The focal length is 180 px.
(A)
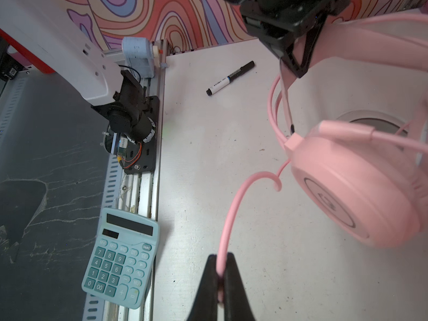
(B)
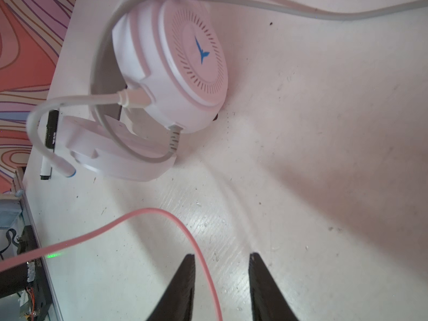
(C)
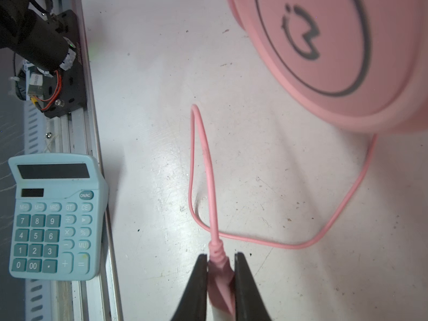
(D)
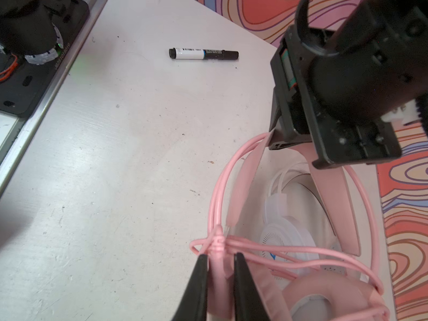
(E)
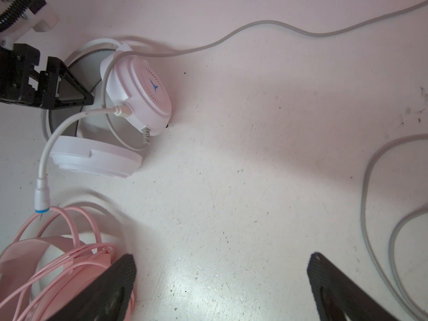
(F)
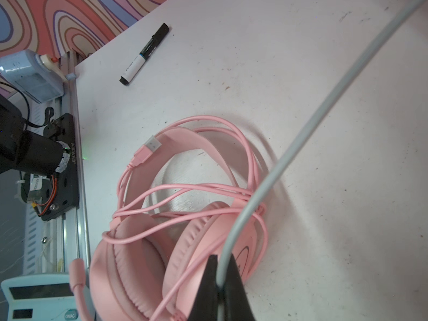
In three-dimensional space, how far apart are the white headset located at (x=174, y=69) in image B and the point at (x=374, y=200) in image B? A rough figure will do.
15 centimeters
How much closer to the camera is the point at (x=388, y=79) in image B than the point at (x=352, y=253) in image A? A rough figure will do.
19 centimeters
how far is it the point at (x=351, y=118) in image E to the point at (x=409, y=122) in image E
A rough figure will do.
6 centimeters
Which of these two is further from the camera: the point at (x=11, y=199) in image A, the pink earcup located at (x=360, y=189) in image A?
the point at (x=11, y=199) in image A
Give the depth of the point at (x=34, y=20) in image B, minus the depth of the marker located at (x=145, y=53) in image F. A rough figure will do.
7 centimeters
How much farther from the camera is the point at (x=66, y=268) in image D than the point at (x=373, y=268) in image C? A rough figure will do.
4 centimeters
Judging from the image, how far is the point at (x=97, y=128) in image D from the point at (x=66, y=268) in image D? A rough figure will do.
17 centimeters
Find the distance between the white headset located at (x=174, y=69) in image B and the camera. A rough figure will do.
11 centimeters
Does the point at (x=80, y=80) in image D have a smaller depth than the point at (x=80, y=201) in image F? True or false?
true
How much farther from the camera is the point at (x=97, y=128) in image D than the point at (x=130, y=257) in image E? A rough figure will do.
18 centimeters
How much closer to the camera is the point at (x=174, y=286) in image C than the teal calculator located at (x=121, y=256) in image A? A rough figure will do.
13 centimeters
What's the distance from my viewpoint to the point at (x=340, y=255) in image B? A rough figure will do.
12 centimeters
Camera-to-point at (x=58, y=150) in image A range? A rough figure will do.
49 centimeters
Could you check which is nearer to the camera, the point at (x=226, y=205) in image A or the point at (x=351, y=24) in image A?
the point at (x=351, y=24) in image A
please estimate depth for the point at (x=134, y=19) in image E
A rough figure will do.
34 centimeters
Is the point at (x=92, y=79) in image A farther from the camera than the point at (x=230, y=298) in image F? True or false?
true
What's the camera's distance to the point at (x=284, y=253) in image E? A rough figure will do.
21 centimeters
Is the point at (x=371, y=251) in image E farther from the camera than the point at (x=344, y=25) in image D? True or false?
true
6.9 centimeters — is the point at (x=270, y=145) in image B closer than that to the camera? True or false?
false
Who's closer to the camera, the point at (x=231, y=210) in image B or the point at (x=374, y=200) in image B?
the point at (x=374, y=200) in image B
